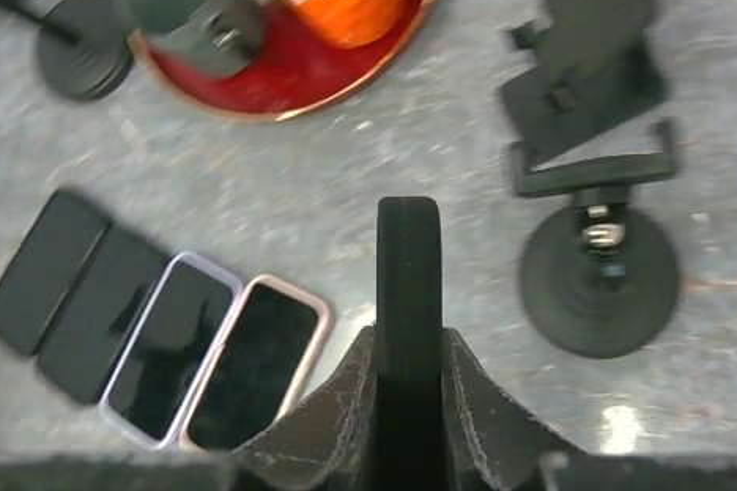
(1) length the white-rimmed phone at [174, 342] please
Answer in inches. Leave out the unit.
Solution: 6.4
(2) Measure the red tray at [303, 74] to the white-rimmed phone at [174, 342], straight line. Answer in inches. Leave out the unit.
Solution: 9.8
